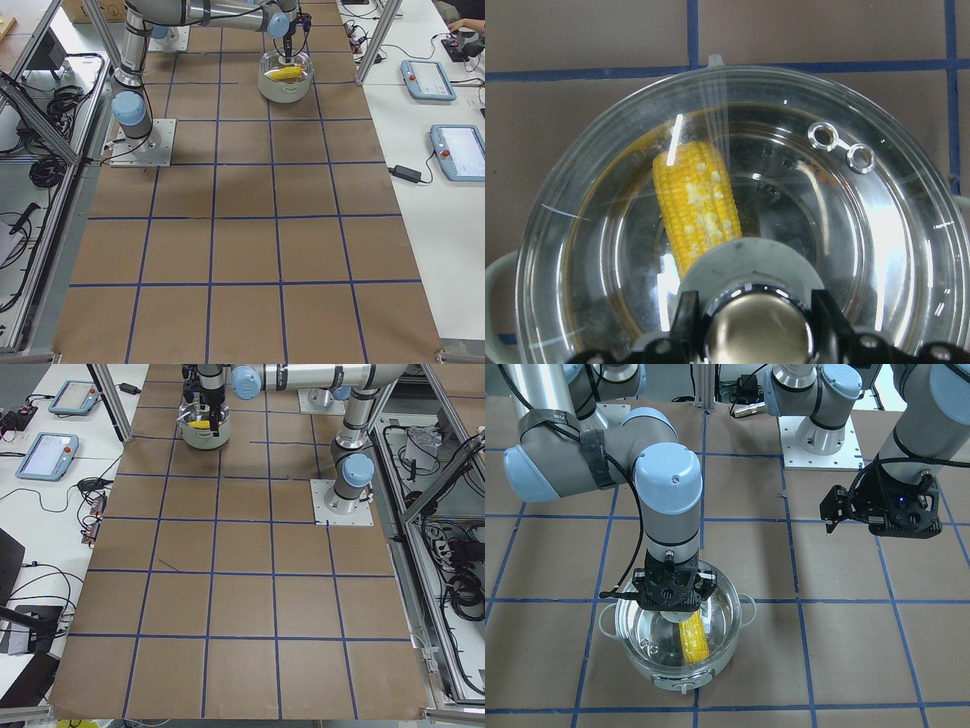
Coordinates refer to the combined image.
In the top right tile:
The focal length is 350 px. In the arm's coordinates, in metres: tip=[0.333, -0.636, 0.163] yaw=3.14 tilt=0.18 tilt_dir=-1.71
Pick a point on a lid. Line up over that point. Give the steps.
Lid: pixel (878, 227)
Going straight down, the gripper lands at: (755, 308)
Offset right in the picture ≈ 0.092 m
Offset up in the picture ≈ 0.030 m
Picture right, in the arm's axes = (cos(yaw), sin(yaw)) = (cos(3.14), sin(3.14)) = (-1.000, 0.002)
Picture up, in the arm's axes = (-sin(yaw), cos(yaw)) = (-0.002, -1.000)
Move = offset right * picture right + offset up * picture up = 0.092 * (-1.000, 0.002) + 0.030 * (-0.002, -1.000) = (-0.092, -0.030) m
Target = tip + move = (0.333, -0.636) + (-0.092, -0.030) = (0.241, -0.666) m
Length of the move = sqrt((-0.092)^2 + (-0.030)^2) = 0.097 m
Lined up to begin with (within 0.02 m)? 0.097 >= 0.02, so no
